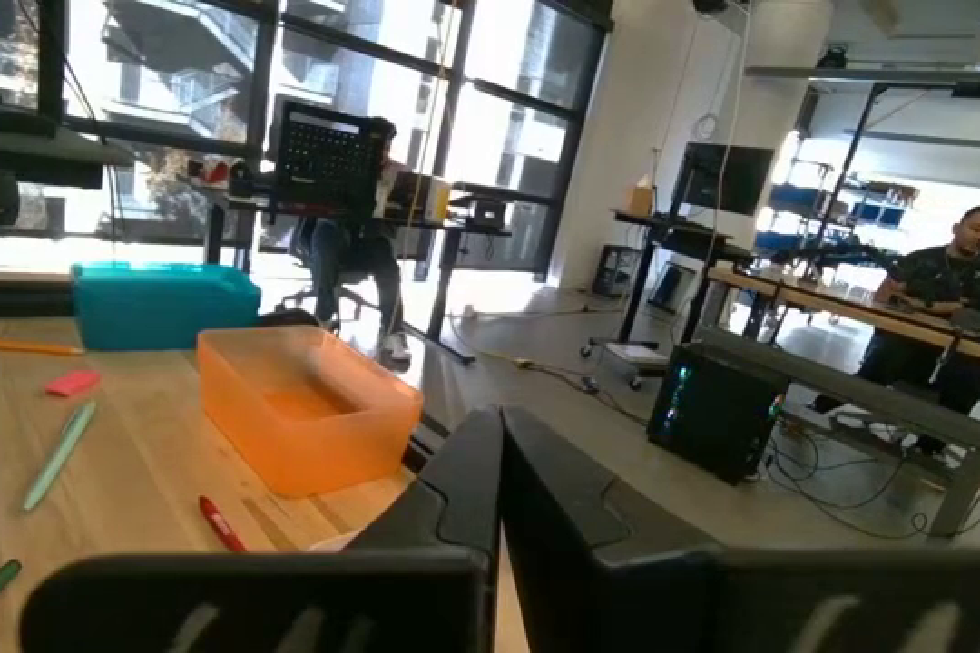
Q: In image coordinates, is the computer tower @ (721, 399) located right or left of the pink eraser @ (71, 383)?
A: Right
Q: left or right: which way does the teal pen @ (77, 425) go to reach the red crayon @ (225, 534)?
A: Right
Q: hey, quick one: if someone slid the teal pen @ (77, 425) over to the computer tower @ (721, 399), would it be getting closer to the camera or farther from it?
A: Farther
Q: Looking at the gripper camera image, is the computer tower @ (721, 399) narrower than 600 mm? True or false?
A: True
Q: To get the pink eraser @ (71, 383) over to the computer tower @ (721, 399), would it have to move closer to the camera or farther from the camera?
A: Farther
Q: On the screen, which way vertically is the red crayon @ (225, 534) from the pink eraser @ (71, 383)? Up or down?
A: Down
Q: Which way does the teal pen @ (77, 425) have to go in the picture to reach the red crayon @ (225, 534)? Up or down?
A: Down
